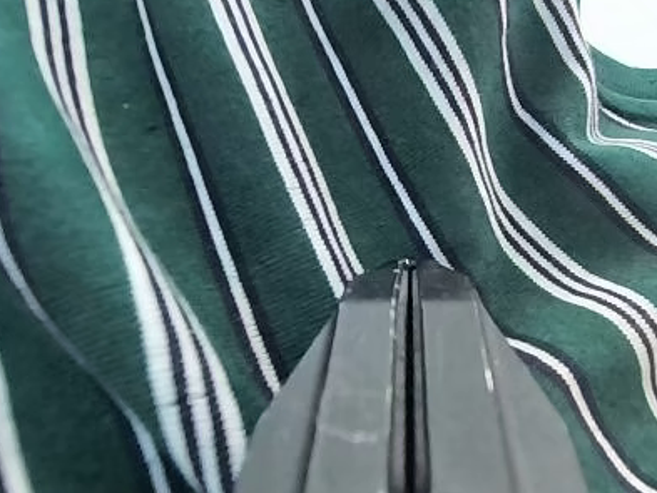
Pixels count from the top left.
Depth estimate for point (654, 343), please. Report lengths in centimetres. No need to be exact. Just the number. 10
Quick one: depth of point (188, 179), in centimetres? No need to be exact. Just the number. 10
What's the distance to point (238, 226) from the camera position, in centimetres? No need to be exact. Just the number. 10
How distant is point (238, 226) from point (331, 49), in centimetres? No need to be exact. Just the number. 5
depth of point (365, 154) relative to point (622, 462), how much more
Report lengths in centimetres. No need to be exact. Just the number. 2
Is point (622, 64) nearer to the point the photo was taken from than point (331, 49)? (Y/N) N.
